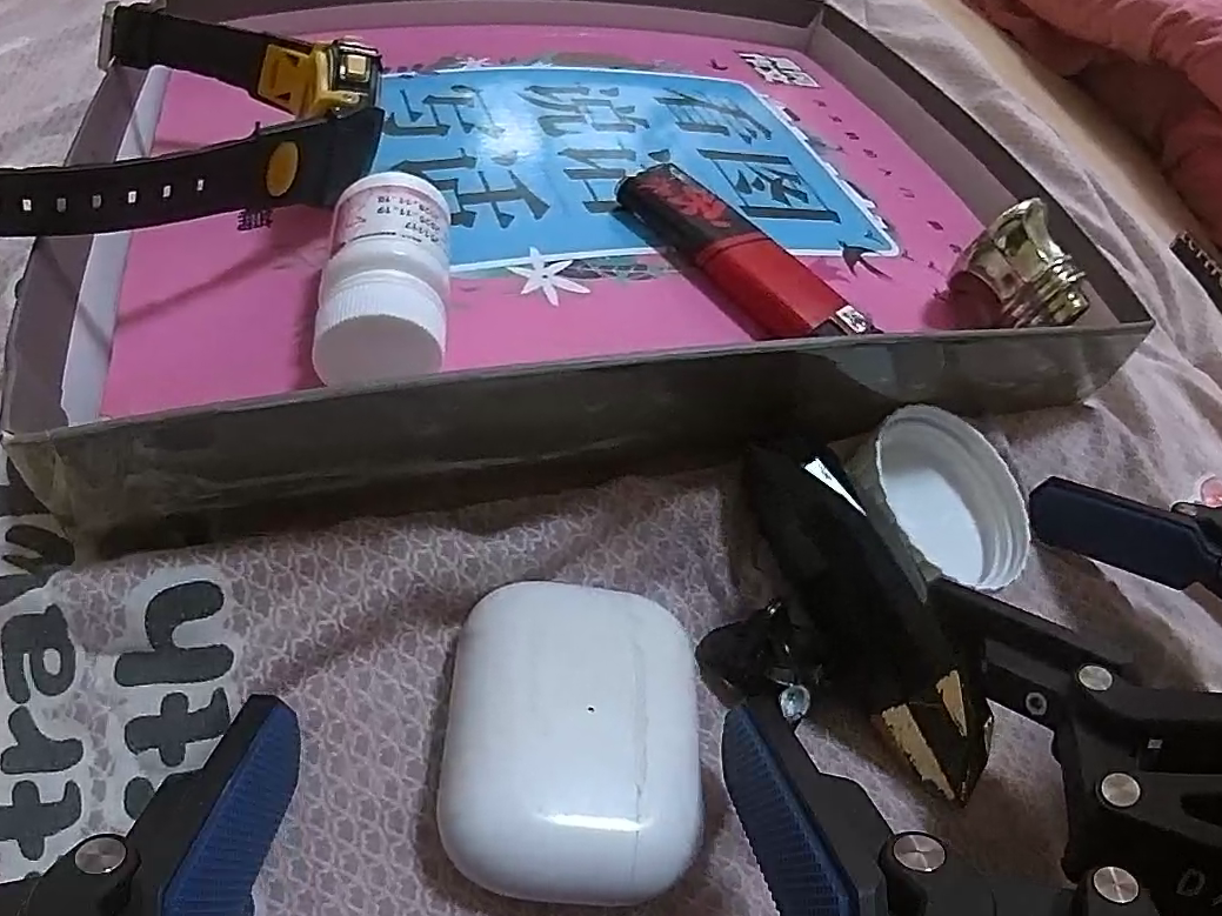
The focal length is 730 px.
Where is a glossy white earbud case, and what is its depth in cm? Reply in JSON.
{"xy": [572, 756], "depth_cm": 10.9}
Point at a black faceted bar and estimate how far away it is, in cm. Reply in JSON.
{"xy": [872, 615], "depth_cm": 12.6}
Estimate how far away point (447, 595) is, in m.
0.130
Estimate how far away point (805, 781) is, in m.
0.090
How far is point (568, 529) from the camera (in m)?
0.140
